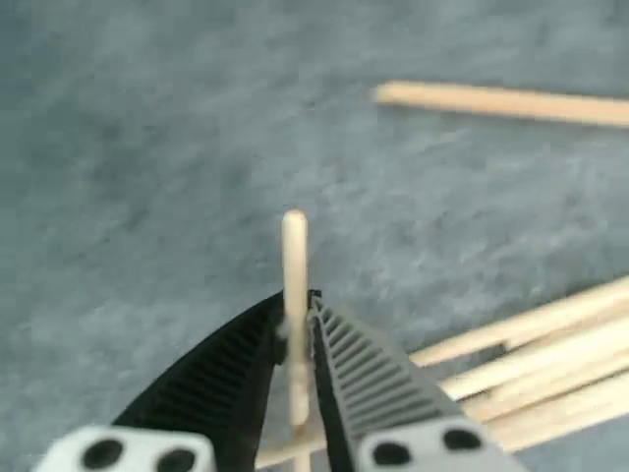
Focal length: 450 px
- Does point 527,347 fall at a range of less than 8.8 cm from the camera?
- nope
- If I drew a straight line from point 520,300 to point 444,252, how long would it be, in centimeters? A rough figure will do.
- ~3 cm
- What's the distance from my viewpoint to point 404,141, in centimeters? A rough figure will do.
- Somewhere near 13 cm.
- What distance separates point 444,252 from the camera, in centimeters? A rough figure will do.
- It's roughly 14 cm from the lens.
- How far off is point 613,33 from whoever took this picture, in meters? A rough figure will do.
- I'd estimate 0.12 m.
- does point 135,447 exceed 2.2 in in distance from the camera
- yep
